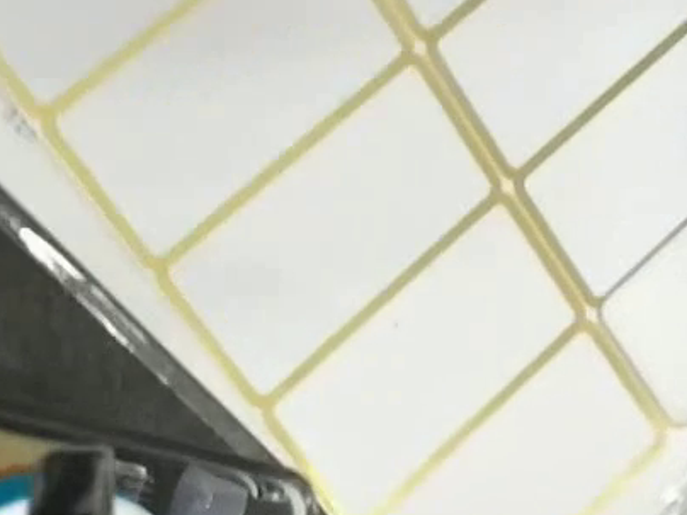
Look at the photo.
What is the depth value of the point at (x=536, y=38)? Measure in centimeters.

It's 38.9 cm away.

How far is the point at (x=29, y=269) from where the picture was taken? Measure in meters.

The point at (x=29, y=269) sits about 0.321 m away.

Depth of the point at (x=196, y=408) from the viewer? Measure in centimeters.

The depth is 34.3 cm.

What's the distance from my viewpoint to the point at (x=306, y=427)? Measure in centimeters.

35.8 cm.

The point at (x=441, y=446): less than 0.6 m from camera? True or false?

true

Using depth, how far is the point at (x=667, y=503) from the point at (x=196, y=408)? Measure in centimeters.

My estimate is 17.0 cm.

